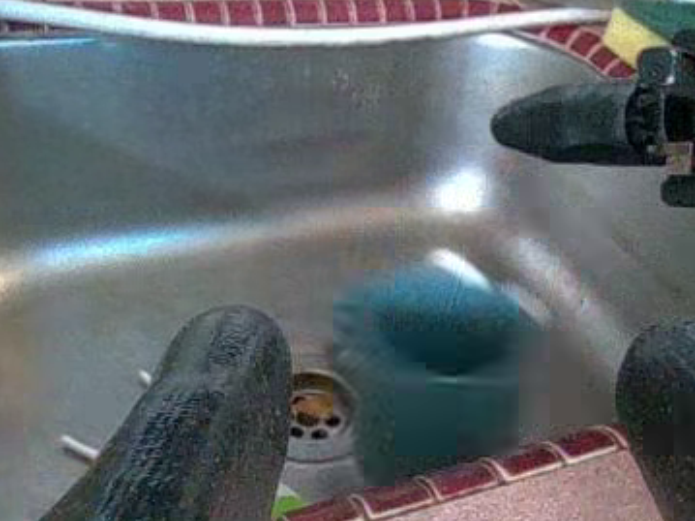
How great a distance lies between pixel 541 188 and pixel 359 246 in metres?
0.130

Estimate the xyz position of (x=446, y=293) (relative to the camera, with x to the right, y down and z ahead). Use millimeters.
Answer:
(66, 22, 520)

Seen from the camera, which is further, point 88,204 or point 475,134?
point 475,134

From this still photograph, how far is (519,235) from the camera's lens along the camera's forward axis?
1.772 ft

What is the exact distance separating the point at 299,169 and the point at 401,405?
0.567ft

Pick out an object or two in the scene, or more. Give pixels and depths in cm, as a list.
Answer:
- cup [432, 355]: 47.9 cm

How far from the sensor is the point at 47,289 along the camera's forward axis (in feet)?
1.512

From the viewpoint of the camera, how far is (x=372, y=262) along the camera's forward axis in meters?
0.534

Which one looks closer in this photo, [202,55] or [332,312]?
[202,55]

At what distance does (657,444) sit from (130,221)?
433mm

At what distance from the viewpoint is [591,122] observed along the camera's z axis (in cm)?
27.5

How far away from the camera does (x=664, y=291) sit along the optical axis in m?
0.433

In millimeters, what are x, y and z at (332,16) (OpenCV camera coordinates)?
(-9, -145, 472)

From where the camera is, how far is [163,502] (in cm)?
6.5

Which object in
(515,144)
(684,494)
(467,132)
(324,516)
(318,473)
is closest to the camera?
(684,494)

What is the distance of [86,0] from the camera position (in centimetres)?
43.3

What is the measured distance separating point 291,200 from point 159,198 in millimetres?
87

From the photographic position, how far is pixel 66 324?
17.95 inches
